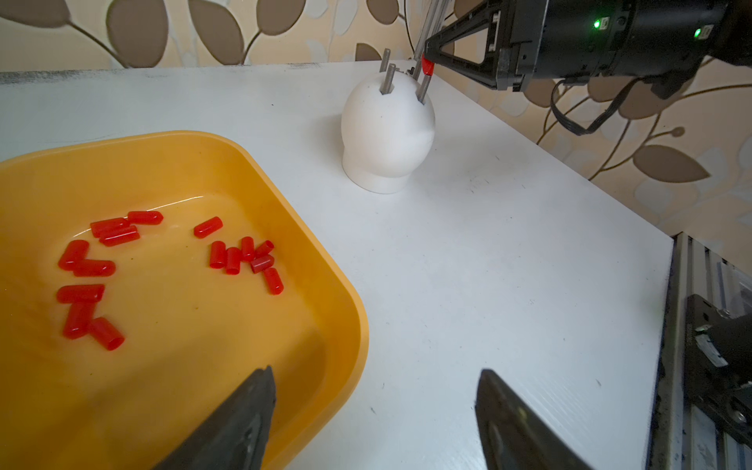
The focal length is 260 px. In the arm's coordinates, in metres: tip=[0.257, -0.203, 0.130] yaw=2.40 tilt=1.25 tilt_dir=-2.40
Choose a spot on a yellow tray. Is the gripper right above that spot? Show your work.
Yellow tray: pixel (95, 408)
Spot straight below the gripper: (329, 439)
Gap right in the picture: about -0.142 m
Gap up in the picture: about 0.008 m
Picture right, in the arm's axes = (cos(yaw), sin(yaw)) = (cos(2.40), sin(2.40)) = (-0.737, 0.675)
Picture up, in the arm's axes = (-sin(yaw), cos(yaw)) = (-0.675, -0.737)
Move = gap right * picture right + gap up * picture up = -0.142 * (-0.737, 0.675) + 0.008 * (-0.675, -0.737) = (0.099, -0.102) m
Target = tip + move = (0.257, -0.203) + (0.099, -0.102) = (0.356, -0.305) m
Length of the move = sqrt(0.099^2 + (-0.102)^2) = 0.142 m
Lined up (within 0.02 m)? 0.142 >= 0.02, so no
